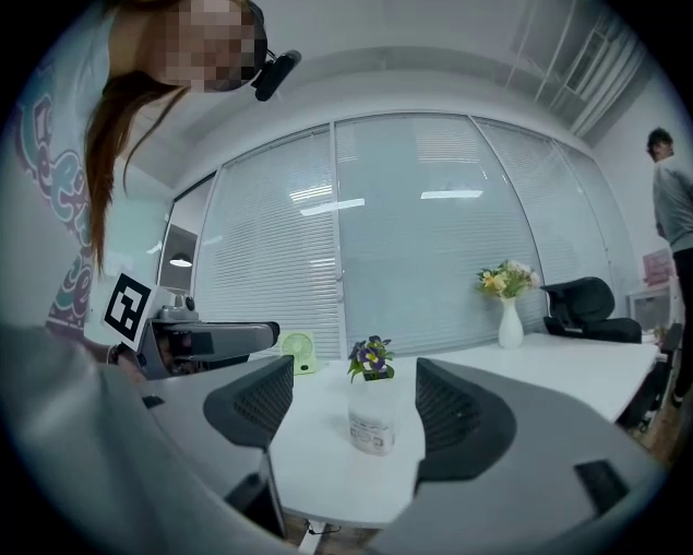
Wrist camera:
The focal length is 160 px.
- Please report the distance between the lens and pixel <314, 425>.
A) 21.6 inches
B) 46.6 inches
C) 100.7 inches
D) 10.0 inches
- D
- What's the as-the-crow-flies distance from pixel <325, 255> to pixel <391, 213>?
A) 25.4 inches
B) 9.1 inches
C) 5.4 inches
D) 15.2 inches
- D
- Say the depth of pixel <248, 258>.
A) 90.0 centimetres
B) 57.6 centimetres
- A
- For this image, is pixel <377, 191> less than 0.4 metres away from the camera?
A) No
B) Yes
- A
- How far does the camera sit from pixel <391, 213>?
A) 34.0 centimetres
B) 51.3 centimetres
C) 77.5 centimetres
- C
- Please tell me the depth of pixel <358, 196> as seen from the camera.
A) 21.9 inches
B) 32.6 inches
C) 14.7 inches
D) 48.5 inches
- B
